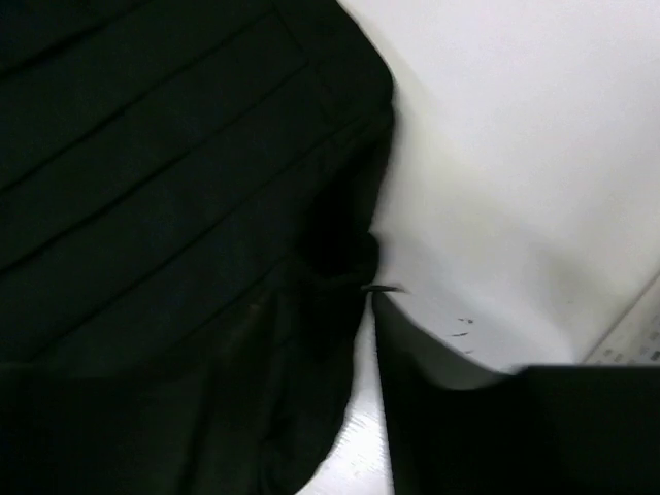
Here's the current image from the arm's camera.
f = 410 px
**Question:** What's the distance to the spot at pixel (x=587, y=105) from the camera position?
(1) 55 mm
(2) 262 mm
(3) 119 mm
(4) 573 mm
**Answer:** (2) 262 mm

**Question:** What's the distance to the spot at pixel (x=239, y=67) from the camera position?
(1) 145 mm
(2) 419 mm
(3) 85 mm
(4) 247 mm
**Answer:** (4) 247 mm

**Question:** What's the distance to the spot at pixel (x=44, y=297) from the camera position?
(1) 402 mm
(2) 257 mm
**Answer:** (2) 257 mm

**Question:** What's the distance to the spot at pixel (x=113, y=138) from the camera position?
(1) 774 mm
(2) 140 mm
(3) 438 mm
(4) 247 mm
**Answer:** (4) 247 mm

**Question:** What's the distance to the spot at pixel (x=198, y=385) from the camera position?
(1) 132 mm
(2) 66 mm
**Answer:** (2) 66 mm

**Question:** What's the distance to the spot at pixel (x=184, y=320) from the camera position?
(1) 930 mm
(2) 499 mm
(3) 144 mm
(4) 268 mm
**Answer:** (4) 268 mm

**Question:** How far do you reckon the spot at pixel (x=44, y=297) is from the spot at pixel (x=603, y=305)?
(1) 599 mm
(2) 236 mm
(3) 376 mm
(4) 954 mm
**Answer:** (3) 376 mm

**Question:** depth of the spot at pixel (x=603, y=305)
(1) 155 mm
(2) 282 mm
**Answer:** (2) 282 mm

